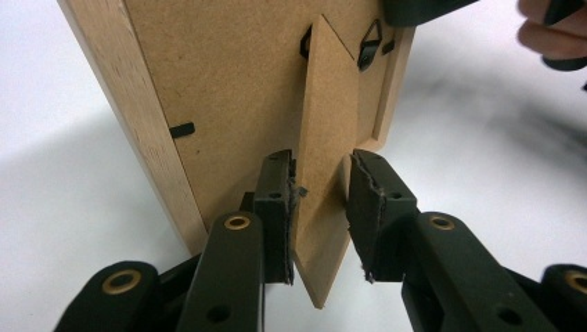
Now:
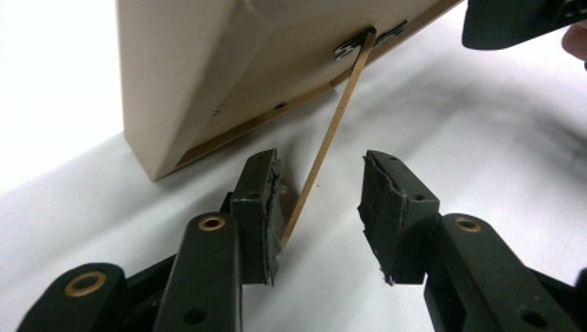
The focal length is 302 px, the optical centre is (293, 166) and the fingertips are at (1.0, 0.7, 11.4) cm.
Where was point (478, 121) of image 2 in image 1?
[461, 110]
